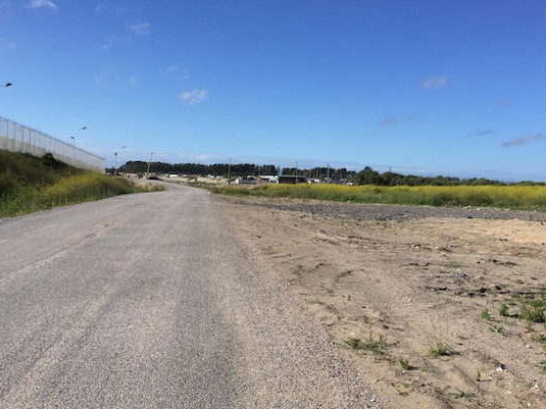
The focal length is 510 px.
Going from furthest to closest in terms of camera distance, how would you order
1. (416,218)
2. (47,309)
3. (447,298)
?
1. (416,218)
2. (447,298)
3. (47,309)

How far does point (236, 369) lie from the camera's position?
4.62 metres

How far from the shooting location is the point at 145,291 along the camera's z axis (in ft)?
24.7

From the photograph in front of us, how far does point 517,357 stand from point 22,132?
55314 mm

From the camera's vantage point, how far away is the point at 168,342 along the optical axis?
532 cm

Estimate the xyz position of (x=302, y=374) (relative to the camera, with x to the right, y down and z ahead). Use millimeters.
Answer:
(266, 1528, 4530)

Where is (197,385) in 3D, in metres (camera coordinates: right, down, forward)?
(-0.63, 1.52, 4.27)

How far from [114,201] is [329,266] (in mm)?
24313

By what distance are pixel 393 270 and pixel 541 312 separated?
353cm

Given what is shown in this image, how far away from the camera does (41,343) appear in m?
5.17

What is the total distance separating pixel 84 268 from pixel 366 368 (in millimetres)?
6000

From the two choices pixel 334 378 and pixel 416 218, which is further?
pixel 416 218

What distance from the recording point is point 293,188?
2665 inches

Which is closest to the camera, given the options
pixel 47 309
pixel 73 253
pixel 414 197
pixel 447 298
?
pixel 47 309

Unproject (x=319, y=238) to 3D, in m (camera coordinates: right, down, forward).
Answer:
(1.46, 1.05, 15.71)

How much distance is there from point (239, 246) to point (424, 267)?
4.60m

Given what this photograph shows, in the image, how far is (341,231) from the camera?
1855cm

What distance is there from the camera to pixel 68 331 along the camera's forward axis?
18.2 ft

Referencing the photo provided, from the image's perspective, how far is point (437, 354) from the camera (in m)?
5.15

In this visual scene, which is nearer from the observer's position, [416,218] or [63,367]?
[63,367]

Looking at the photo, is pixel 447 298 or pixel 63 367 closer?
pixel 63 367

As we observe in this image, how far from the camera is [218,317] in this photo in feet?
20.7

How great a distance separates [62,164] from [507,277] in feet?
191
